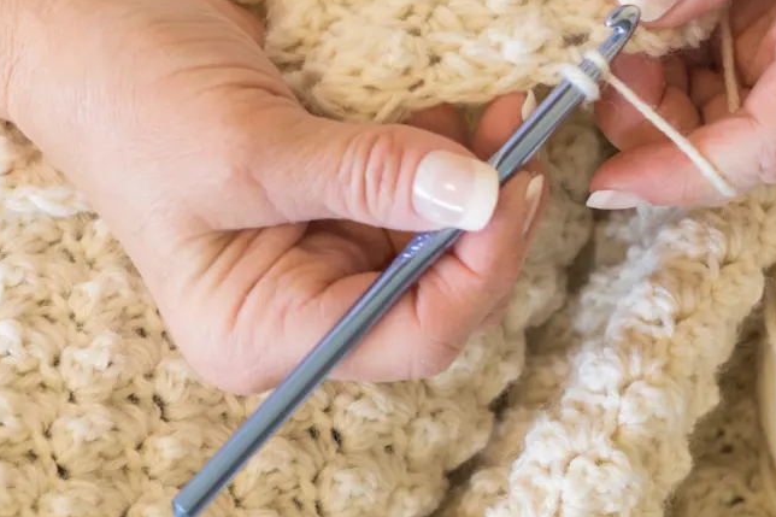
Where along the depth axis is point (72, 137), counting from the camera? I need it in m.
0.341
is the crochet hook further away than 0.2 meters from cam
yes
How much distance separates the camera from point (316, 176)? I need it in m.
0.319
